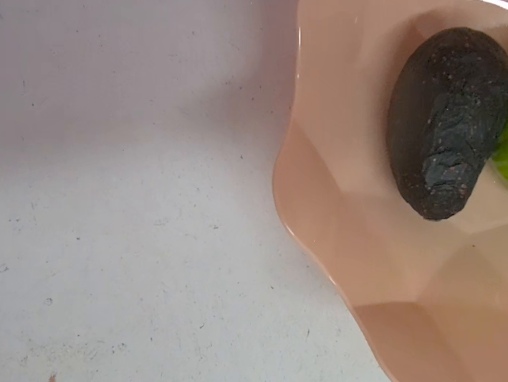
Please say whether the dark rough avocado is too wide for gripper fingers that open to 3.3 cm.
A. Yes
B. No
Answer: A. Yes
which way must the dark rough avocado travel sideways to end up centred in the photo?
A. right
B. left
Answer: B. left
